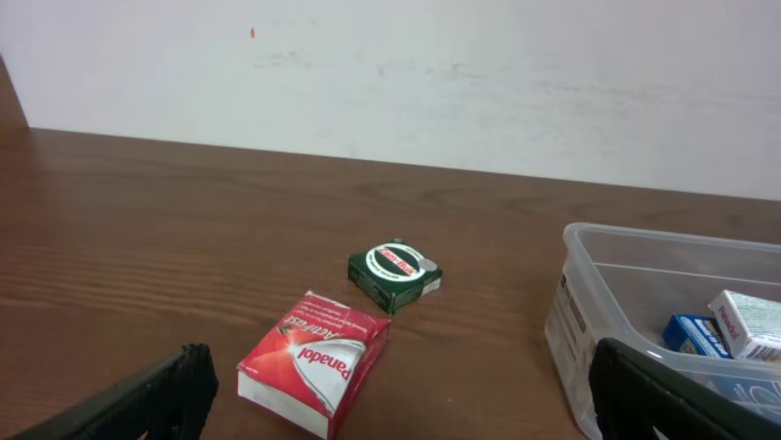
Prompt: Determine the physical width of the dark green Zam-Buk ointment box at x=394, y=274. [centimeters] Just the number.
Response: 6.2

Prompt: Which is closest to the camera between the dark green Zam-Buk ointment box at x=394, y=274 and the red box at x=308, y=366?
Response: red box

